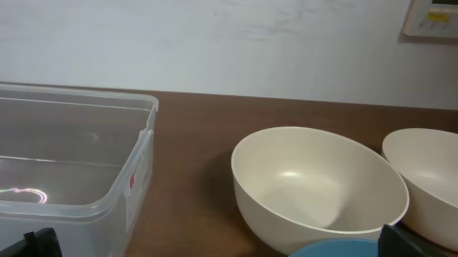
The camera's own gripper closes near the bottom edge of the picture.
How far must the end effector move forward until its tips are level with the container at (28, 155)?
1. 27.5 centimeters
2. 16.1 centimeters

1

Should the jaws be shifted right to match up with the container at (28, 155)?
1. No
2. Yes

1

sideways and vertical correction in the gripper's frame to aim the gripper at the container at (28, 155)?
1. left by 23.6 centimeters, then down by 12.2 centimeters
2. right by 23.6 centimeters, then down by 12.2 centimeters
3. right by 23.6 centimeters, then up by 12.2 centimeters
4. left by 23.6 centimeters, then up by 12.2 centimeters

1

